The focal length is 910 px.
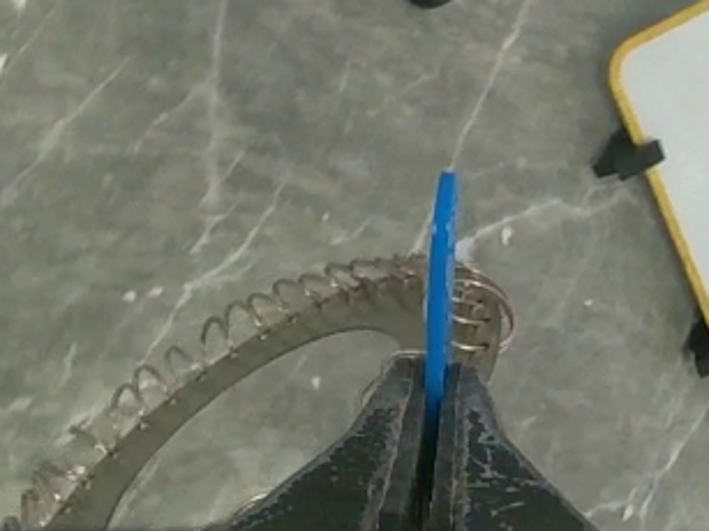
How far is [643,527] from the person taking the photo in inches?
21.48

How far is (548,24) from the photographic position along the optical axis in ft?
1.691

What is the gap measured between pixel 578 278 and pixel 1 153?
0.315 metres

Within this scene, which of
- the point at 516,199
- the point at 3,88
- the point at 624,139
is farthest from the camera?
the point at 624,139

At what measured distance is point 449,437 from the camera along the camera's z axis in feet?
0.347

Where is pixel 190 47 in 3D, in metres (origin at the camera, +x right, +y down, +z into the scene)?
(-0.067, -0.091, 0.389)

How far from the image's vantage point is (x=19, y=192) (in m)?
0.349

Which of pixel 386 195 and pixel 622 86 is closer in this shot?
pixel 386 195

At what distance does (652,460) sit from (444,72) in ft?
0.916

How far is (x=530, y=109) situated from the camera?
0.504m

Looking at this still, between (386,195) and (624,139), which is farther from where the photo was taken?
(624,139)

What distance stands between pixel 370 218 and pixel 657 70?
201 millimetres

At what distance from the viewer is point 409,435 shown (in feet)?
0.353

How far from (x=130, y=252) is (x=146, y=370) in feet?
0.154

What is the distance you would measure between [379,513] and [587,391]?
459 mm

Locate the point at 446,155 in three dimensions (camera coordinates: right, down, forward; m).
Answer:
(0.048, -0.057, 0.467)

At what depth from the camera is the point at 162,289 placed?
14.89 inches

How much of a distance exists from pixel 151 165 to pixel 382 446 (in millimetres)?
293

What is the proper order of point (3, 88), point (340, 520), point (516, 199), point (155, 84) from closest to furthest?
1. point (340, 520)
2. point (3, 88)
3. point (155, 84)
4. point (516, 199)

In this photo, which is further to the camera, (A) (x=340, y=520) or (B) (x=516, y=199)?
(B) (x=516, y=199)

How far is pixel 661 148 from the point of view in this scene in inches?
20.04

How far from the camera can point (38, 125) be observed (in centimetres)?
35.3

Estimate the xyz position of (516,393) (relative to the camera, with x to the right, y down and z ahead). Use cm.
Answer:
(8.9, 7.0, 48.8)
